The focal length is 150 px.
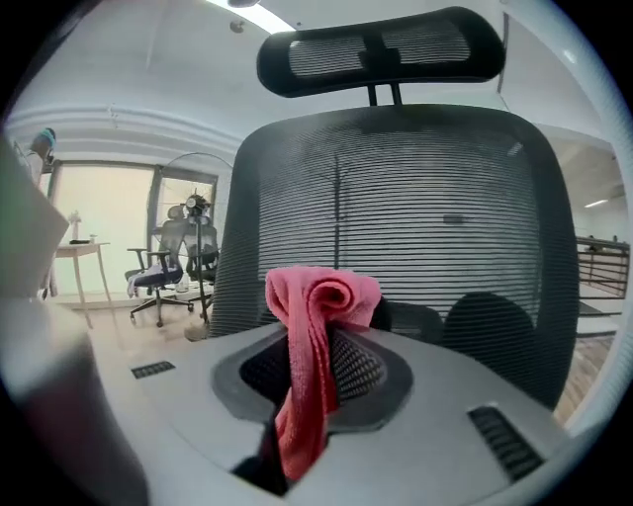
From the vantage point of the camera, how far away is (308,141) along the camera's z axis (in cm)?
20.0

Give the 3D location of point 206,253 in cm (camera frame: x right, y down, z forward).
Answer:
(-134.5, 5.1, 154.4)

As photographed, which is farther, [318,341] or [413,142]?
[413,142]

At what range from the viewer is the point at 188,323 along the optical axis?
100.7cm

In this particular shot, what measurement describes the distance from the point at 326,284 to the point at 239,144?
2.29m

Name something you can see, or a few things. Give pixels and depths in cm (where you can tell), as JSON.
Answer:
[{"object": "headrest", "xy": [381, 48]}, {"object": "cloth", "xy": [314, 327], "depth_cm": 8.3}]

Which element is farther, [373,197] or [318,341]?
[373,197]

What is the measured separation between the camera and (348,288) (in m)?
0.09

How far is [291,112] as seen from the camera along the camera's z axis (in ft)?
6.79

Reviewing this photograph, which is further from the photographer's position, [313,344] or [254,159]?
[254,159]

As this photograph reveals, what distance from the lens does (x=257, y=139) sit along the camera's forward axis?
22.8cm

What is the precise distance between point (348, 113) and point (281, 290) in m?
0.28

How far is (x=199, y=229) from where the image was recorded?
0.99m

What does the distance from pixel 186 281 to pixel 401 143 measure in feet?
7.37

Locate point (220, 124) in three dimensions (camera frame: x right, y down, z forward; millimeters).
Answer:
(-1425, -1822, 1537)

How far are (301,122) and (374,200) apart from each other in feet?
0.67

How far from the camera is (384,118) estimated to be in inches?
6.69

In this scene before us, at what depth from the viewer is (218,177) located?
6.196ft
